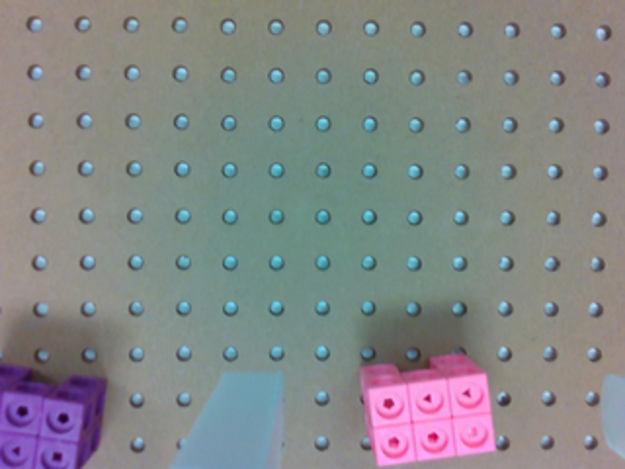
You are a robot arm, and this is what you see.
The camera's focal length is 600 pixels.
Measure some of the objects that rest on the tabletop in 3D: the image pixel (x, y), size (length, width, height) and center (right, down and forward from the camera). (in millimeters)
1. purple block: [96, 387]; [26, 14, 21]; [-116, 82, 318] mm
2. pink block: [454, 360]; [24, 5, 19]; [75, 68, 324] mm

